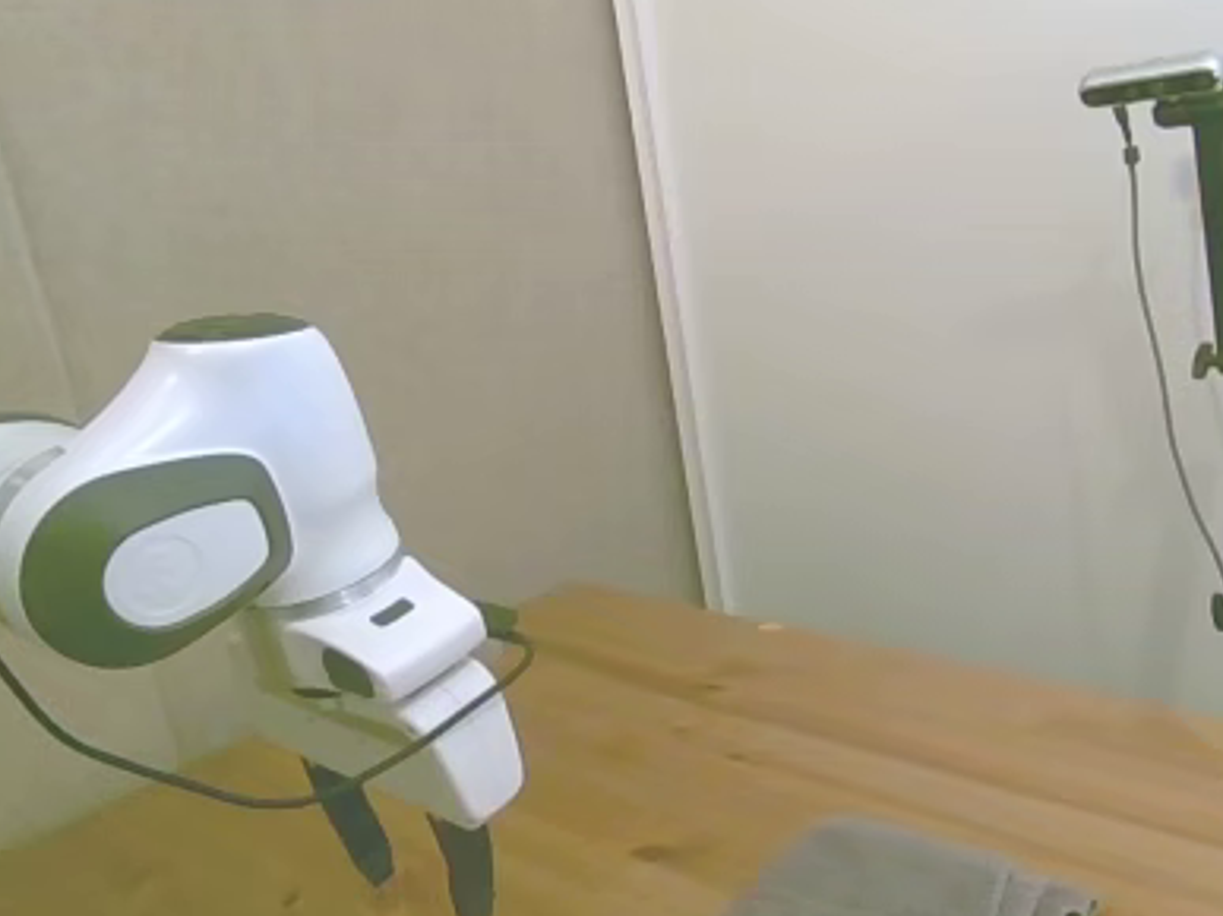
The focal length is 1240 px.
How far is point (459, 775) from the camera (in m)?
0.595
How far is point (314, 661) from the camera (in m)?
0.598
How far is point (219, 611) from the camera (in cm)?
53.3
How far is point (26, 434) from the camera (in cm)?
57.7
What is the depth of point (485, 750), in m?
0.606
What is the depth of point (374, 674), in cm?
57.8
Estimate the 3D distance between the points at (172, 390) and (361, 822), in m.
0.302
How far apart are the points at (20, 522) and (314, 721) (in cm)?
20.8
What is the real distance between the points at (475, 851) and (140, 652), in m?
0.223
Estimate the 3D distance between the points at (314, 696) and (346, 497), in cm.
11.2
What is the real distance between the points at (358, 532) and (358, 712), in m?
0.102
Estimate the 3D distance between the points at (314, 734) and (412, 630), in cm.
12.8
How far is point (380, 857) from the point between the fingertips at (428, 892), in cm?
4.2
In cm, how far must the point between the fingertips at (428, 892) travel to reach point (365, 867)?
4.3
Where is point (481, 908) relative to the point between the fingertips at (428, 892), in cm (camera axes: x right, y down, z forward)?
3.8, -0.2, -3.0
